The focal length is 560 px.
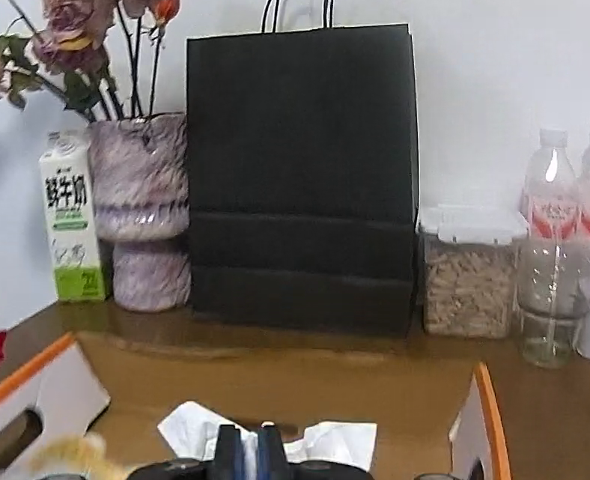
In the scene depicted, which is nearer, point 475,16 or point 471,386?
point 471,386

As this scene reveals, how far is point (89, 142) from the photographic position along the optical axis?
64.7 cm

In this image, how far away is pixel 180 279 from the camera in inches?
26.94

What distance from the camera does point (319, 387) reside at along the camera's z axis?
40.1 centimetres

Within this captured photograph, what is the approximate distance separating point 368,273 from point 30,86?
0.448 meters

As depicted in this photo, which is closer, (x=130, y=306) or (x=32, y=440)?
(x=32, y=440)

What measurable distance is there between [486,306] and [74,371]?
1.347 ft

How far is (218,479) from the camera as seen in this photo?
9.5 cm

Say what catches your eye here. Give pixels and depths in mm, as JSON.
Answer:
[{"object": "cardboard box", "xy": [487, 425], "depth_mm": 306}]

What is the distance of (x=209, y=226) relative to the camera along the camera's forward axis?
0.625 meters

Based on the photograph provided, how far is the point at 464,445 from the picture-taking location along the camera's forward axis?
0.346 m

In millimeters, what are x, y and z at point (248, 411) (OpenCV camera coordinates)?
(-36, 133, 418)

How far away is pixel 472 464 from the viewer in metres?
0.311

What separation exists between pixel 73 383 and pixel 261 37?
393 mm

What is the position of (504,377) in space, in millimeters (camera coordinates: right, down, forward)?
(201, 125, 492)

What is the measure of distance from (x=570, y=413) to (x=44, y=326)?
596 millimetres

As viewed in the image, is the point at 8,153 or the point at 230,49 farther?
the point at 8,153

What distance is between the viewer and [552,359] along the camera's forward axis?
0.510 metres
